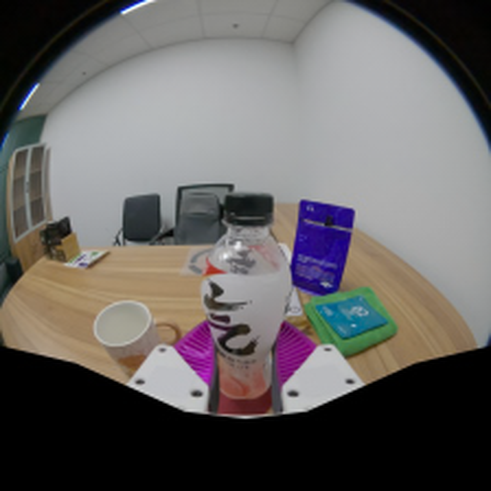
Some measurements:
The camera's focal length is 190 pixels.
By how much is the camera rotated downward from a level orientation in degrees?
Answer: 23
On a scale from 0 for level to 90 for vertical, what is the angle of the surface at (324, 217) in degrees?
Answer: 85
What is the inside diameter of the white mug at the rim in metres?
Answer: 0.09
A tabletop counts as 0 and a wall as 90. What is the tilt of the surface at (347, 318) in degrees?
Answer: 4
